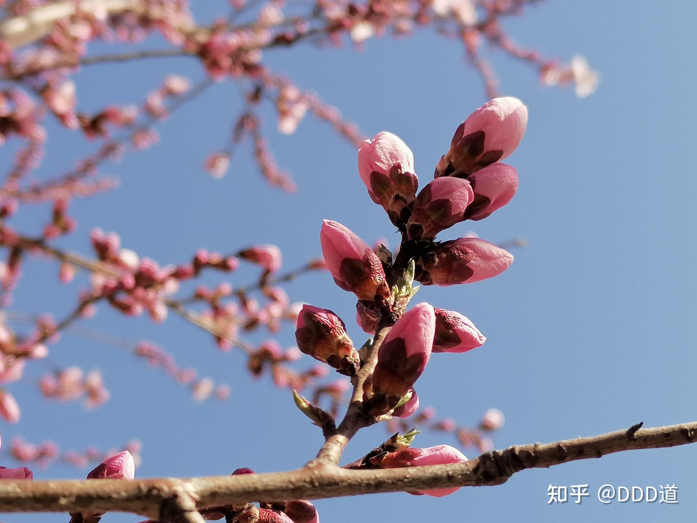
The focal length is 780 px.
Prompt: how long is the cluster of pink buds at (423, 265) actually, not in the image
In cm, please. Tell me briefly.
Response: Roughly 5.9 cm at its longest.

Prompt: What is the longest dimension of the pink flower bud at (462, 262)? In cm, please. Tell me briefly.
Response: It comes to about 1.5 cm.

Prompt: Set the gripper width for the pink flower bud at (462, 262): how wide is it? In cm, please. Tell me briefly.
Response: 0.7 cm wide.

Prompt: To pick up the cluster of pink buds at (423, 265), how wide is it across? In cm, please. Tell me briefly.
Response: It measures about 2.7 cm.

Prompt: Depth reading at the cluster of pink buds at (423, 265)? In cm, please. Tell me briefly.
Response: Close to 12.4 cm.

Prompt: What's the depth to the pink flower bud at (462, 262)? In cm, please. Tell me briefly.
Response: Close to 12.2 cm.

